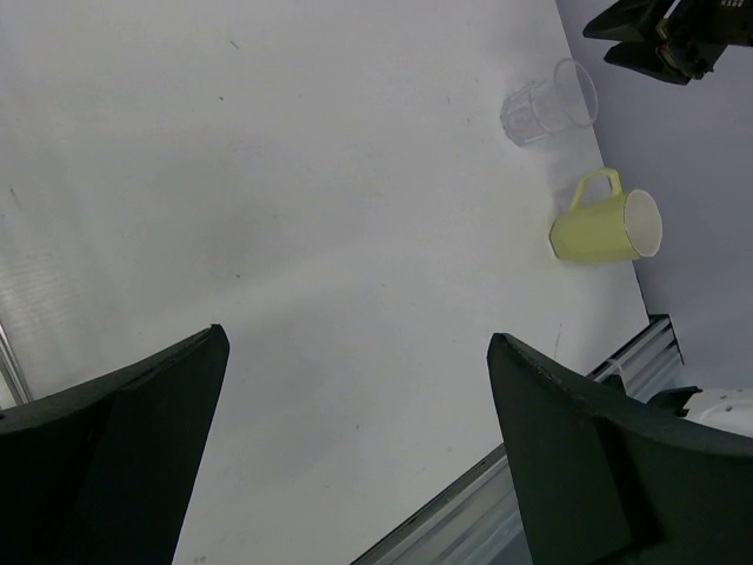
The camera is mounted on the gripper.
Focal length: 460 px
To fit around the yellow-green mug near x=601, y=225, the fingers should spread 12.3 cm.
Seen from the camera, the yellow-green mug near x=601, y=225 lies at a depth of 55.0 cm.
